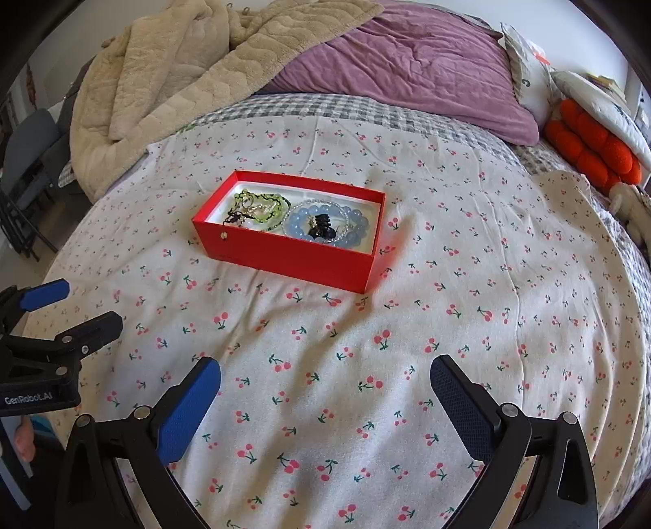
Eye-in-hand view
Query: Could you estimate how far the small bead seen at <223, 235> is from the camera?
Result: The camera is separated from the small bead seen at <223, 235> by 21 centimeters.
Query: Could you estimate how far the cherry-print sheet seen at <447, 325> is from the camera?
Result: The camera is separated from the cherry-print sheet seen at <447, 325> by 21 centimeters.
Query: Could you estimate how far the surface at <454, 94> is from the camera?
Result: The camera is separated from the surface at <454, 94> by 43 centimeters.
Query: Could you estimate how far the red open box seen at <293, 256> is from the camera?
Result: The camera is separated from the red open box seen at <293, 256> by 22 centimeters.
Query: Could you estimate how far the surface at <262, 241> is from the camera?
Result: The camera is separated from the surface at <262, 241> by 21 centimeters.
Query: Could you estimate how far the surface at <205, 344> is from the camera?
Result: The camera is separated from the surface at <205, 344> by 21 centimeters.
